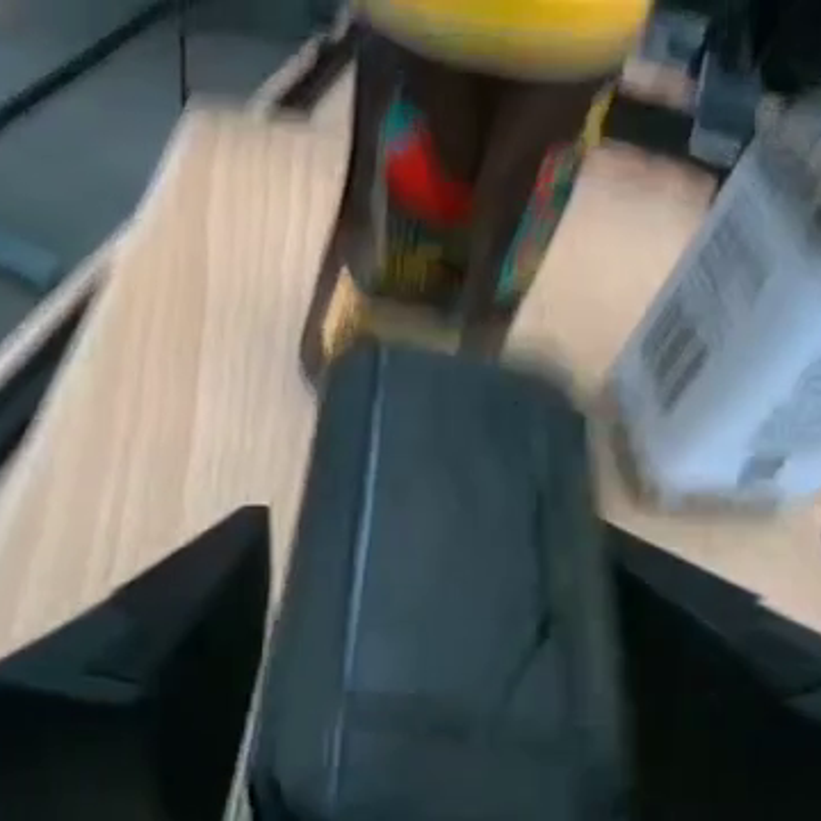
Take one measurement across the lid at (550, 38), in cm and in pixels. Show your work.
Actual span ≈ 4.1 cm
Edge pixels: (393, 38), (637, 38)
Span in pixels = 637 − 393 = 244 px
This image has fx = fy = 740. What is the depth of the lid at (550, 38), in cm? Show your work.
Depth = focal length × actual span / span in pixels = 740 × 4.1 / 244 = 12.4 cm
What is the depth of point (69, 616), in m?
0.155
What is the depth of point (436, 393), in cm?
8.3
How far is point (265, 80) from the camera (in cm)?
238.6
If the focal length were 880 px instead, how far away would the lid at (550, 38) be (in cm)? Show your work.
Depth = focal length × actual span / span in pixels = 880 × 4.1 / 244 = 14.8 cm
